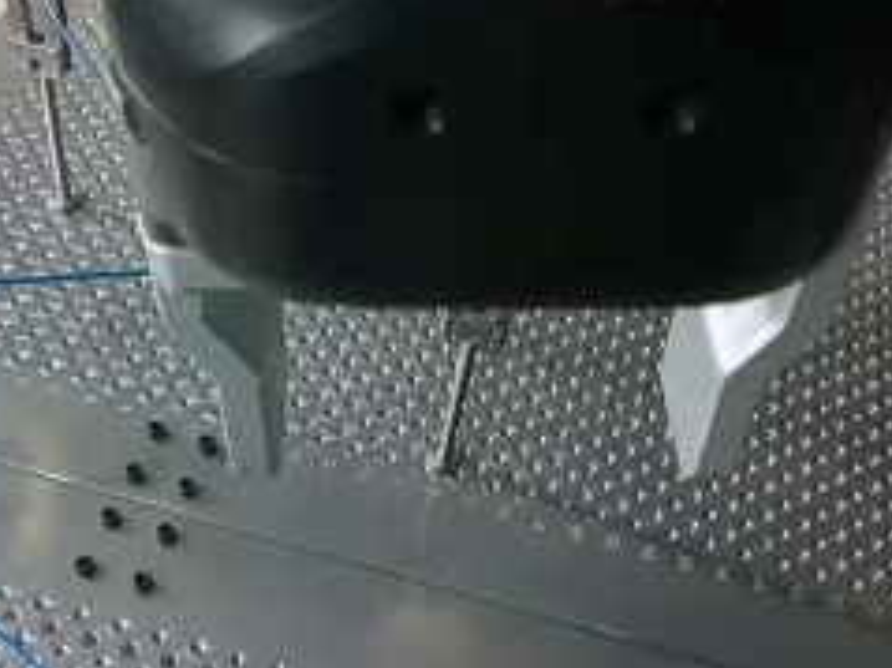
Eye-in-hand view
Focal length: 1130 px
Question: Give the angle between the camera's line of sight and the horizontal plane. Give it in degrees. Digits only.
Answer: 47

